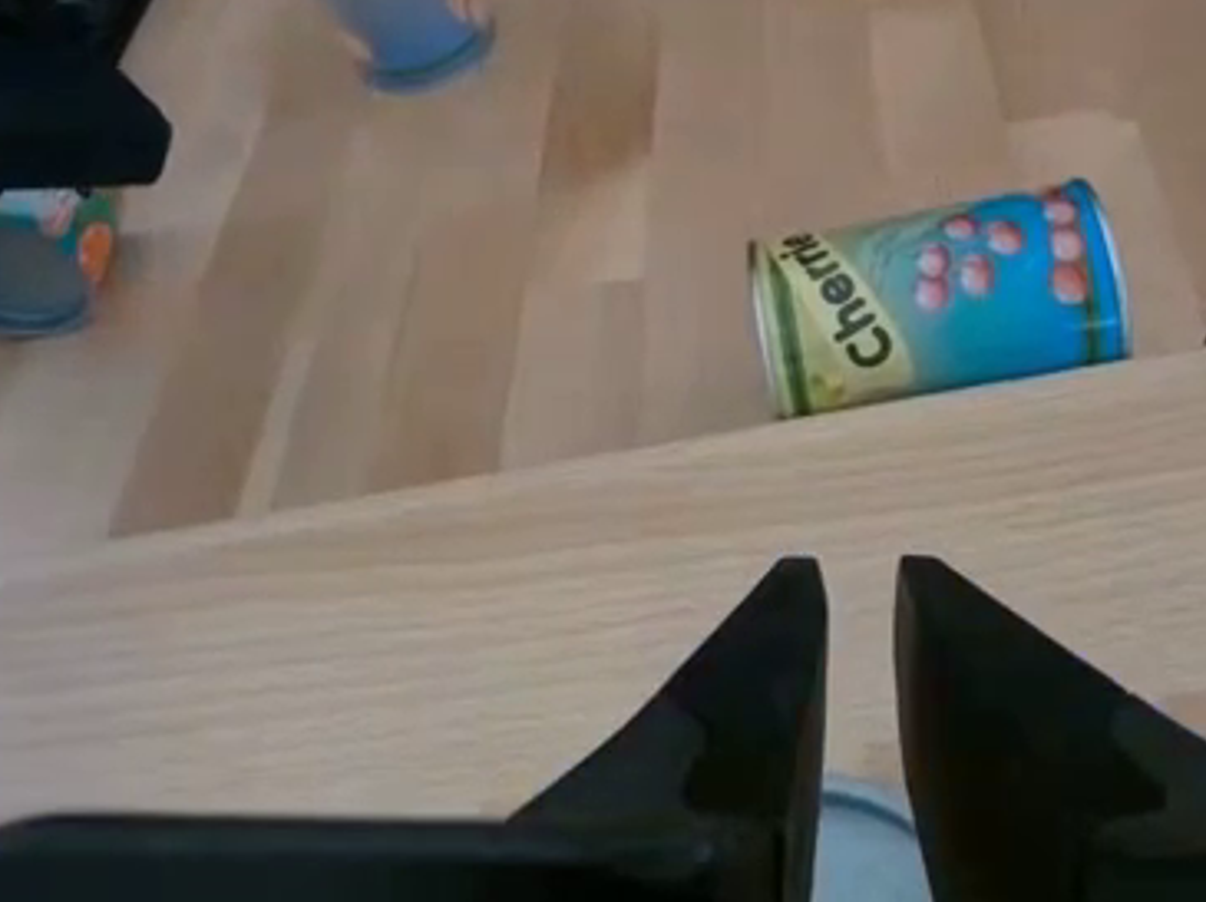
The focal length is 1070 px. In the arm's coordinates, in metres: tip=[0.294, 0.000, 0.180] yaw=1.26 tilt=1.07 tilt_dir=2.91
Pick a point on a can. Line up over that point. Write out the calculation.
Can: pixel (966, 295)
Spot straight below the gripper: (894, 871)
Error right in the picture ≈ 0.032 m
Error up in the picture ≈ 0.155 m
Picture right, in the arm's axes = (cos(yaw), sin(yaw)) = (cos(1.26), sin(1.26)) = (0.306, 0.952)
Picture up, in the arm's axes = (-sin(yaw), cos(yaw)) = (-0.952, 0.306)
Move = error right × picture right + error up × picture up = 0.032 × (0.306, 0.952) + 0.155 × (-0.952, 0.306) = (-0.138, 0.078) m
Target = tip + move = (0.294, 0.000) + (-0.138, 0.078) = (0.156, 0.078) m
Length of the move = √((-0.138)² + 0.078²) = 0.159 m
Lined up before the move (within 0.02 m)? 0.159 ≥ 0.02, so no
